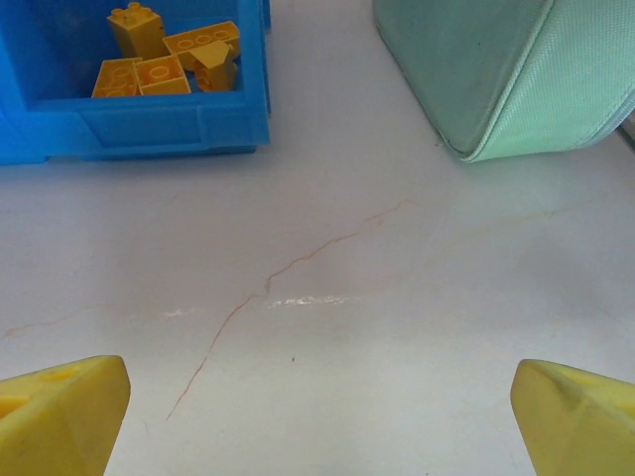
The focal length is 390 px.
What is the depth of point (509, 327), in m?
0.208
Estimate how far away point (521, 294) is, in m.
0.220
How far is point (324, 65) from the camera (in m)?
0.355
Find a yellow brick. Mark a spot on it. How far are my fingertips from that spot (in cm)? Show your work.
Where the fingertips would meet: at (321, 377), depth ≈ 9.4 cm
Yellow brick: at (137, 27), depth ≈ 31.3 cm
Ahead = object depth - fingertip depth = 31.3 - 9.4 = 21.9 cm
Right of the fingertips ≈ -14.6 cm
Down from the fingertips ≈ -20.5 cm
Straight-line distance = sqrt(ahead^2 + right^2 + down^2) = sqrt(21.9^2 + (-14.6)^2 + (-20.5)^2) = 33.4 cm
